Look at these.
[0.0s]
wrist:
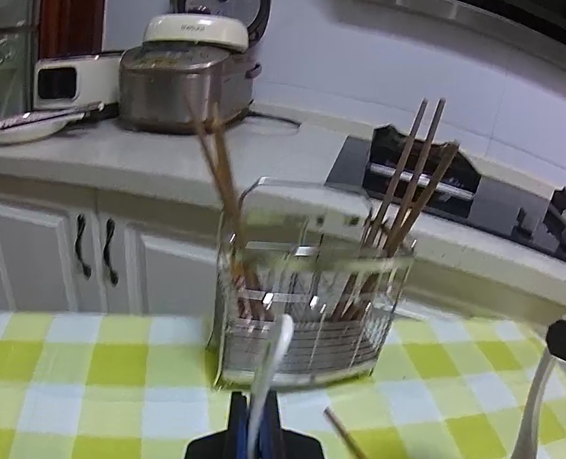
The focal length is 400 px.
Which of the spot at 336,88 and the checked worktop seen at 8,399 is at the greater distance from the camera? The spot at 336,88.
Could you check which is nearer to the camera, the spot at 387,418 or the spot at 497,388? The spot at 387,418.
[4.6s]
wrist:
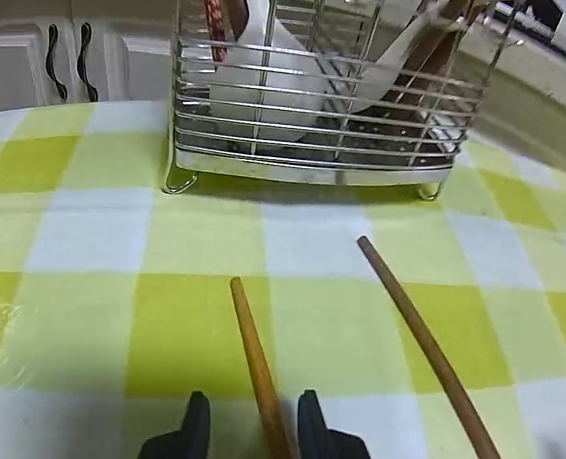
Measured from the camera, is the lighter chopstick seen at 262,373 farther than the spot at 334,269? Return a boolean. False
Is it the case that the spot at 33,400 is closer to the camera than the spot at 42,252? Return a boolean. True
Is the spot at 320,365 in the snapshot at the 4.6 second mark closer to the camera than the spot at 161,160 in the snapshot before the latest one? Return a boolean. True
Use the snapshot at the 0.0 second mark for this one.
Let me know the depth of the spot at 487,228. 56.4cm.
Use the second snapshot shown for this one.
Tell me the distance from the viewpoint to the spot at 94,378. 12.9cm.
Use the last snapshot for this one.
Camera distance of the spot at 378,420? 13.6cm.
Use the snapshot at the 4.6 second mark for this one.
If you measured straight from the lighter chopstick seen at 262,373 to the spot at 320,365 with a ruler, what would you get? 2.3cm.
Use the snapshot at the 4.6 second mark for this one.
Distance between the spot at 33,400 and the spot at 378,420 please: 13.1cm.
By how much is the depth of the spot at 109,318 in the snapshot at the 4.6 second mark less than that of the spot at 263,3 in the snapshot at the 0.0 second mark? 77.0cm.
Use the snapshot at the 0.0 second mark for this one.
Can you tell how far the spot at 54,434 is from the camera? 25.6cm.
